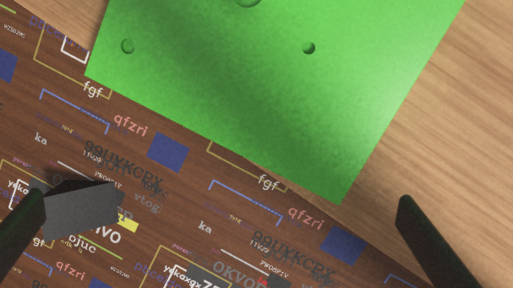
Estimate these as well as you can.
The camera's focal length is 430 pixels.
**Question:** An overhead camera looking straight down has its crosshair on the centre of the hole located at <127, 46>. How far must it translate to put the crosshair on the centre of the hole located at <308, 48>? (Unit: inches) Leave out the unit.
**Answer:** 5.0

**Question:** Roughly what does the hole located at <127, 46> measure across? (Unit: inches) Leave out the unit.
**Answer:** 0.4

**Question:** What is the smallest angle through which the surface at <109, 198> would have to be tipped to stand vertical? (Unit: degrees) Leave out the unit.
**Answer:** 49

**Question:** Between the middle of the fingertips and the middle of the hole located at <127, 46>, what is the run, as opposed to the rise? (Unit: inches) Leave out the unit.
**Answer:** 4.5

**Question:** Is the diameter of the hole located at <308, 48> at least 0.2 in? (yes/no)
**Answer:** yes

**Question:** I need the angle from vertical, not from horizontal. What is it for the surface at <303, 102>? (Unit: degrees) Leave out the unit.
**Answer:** 90

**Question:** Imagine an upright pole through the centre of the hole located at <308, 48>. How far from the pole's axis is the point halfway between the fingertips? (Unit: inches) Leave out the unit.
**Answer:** 1.4

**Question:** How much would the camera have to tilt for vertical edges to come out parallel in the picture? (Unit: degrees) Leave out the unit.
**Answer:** 70

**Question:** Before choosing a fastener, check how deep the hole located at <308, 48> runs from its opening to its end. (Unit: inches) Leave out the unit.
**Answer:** 0.3

